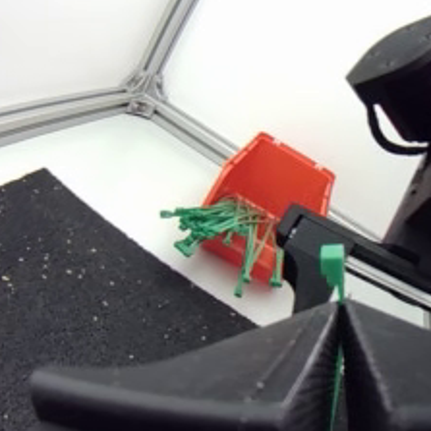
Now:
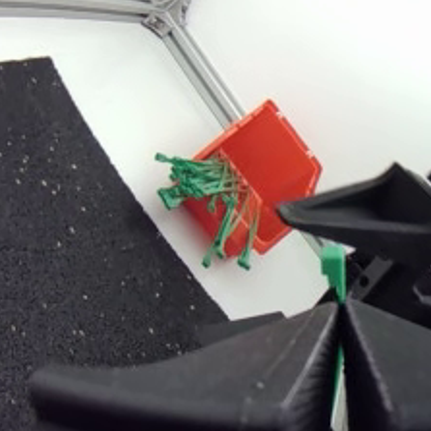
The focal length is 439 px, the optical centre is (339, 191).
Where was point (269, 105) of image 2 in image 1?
[263, 137]
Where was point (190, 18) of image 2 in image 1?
[168, 91]
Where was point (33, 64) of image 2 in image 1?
[32, 178]
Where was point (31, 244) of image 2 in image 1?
[69, 324]
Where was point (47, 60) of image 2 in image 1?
[43, 171]
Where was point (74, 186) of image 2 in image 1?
[98, 266]
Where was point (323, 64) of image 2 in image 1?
[301, 81]
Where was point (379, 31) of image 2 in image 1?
[338, 30]
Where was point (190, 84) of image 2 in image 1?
[190, 148]
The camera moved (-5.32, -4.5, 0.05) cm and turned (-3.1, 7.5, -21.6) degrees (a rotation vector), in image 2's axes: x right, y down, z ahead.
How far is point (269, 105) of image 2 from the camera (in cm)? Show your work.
Match in image 1: (263, 137)
Lens distortion: small
Corrected for the turn = (263, 137) rotated by (3.1, -7.5, 21.6) degrees = (234, 75)
Shift in x = 234 - 269 = -35 px
Pixels from centre = 234 - 339 = -105 px
Depth = (focal length * move right - pixels from centre * move ahead) / shift = (439 * (-5.32) - (-105) * 0.05) / (-35) = (-2335.48 - (-5.25)) / (-35) = -2330.23 / (-35) = 66.6 cm
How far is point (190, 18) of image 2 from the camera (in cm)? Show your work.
Match in image 1: (168, 91)
Lens distortion: too large to triangulate
Depth by eye: about 75.9 cm
